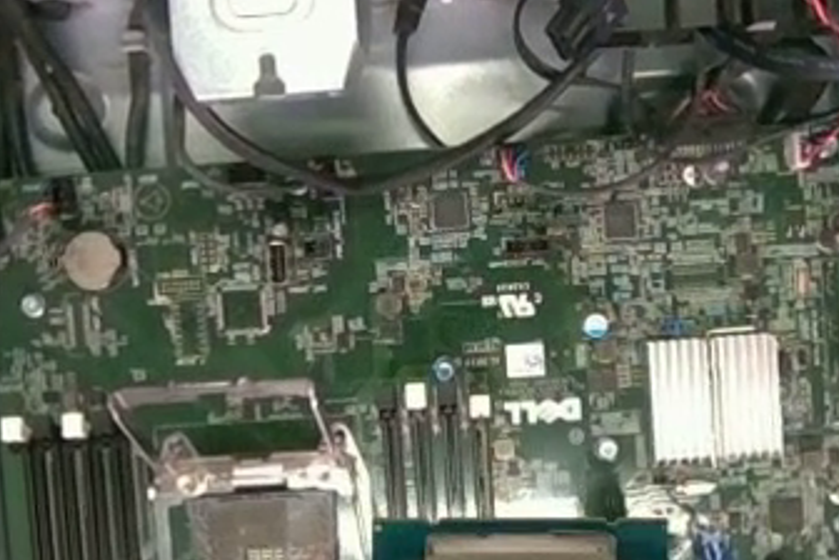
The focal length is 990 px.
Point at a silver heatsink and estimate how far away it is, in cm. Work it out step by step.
Pixel: (712, 383)
Edge pixels: (652, 401), (779, 394)
Apparent size = √((779 - 652)² + (401 - 394)²) = 127 px
True size ≈ 4.3 cm
Depth = focal length × true size / apparent size = 990 × 4.3 / 127 = 33.5 cm
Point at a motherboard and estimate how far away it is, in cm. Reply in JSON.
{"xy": [243, 376], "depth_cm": 34.3}
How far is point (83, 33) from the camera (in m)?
0.356
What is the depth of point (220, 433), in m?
0.344
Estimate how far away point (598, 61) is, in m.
0.334
